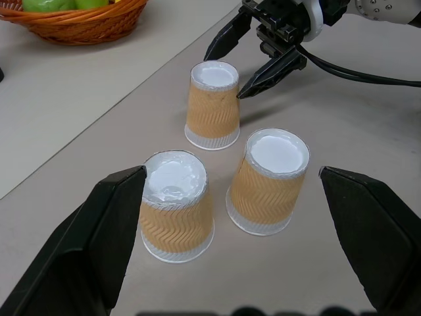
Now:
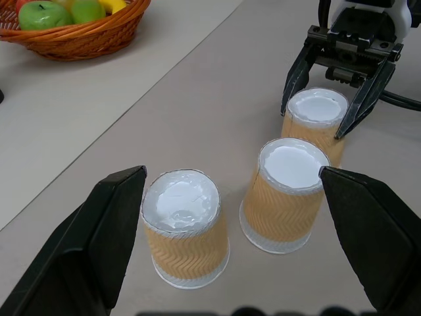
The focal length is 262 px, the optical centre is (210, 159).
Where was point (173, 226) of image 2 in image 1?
[163, 199]
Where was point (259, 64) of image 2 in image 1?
[255, 61]
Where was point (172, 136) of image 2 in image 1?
[166, 123]
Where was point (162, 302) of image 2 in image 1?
[148, 273]
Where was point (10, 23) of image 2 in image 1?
[12, 3]
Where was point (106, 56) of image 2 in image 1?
[107, 44]
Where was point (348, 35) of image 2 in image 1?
moved
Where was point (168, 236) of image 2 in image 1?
[158, 207]
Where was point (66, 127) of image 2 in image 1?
[65, 109]
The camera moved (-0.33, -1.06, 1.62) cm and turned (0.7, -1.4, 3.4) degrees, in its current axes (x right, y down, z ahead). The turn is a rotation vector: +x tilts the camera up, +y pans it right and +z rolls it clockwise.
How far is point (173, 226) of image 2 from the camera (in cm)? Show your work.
Match in image 1: (163, 199)
Lens distortion: small
Without the rotation = (163, 199) rotated by (-0.7, 1.4, -3.4) degrees = (172, 205)
Shift in y = 205 - 226 = -21 px
Pixels from centre = 205 - 159 = 46 px
Depth = (focal length * move down - pixels from centre * move ahead) / shift = (262 * (-1.06) - 46 * 1.62) / (-21) = (-277.72 - 74.52) / (-21) = -352.24 / (-21) = 16.8 cm
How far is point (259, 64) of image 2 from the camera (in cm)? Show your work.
Match in image 1: (255, 61)
Lens distortion: small
Without the rotation = (255, 61) rotated by (-0.7, 1.4, -3.4) degrees = (256, 62)
Shift in x = 256 - 259 = -3 px, too small to triangulate
Depth ~ 41.9 cm
